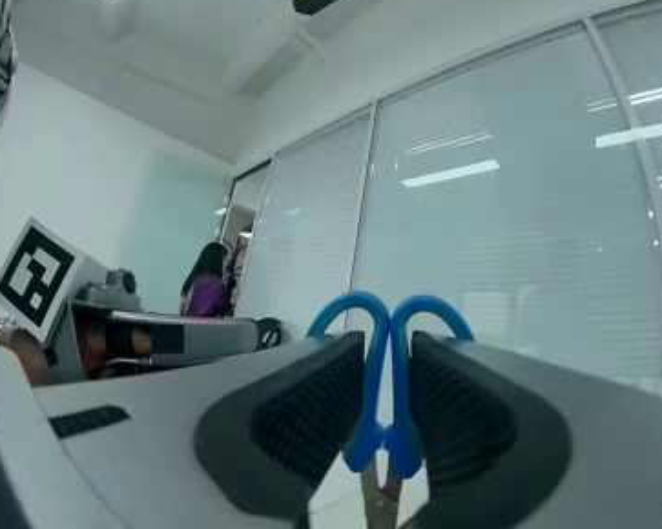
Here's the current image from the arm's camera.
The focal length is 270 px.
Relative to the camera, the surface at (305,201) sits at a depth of 60.6 inches.
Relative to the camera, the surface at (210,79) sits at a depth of 95.8 inches.
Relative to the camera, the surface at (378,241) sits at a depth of 42.9 inches.
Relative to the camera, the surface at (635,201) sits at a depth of 16.7 inches.
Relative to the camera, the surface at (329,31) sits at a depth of 72.0 inches.
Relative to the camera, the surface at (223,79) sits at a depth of 96.8 inches.
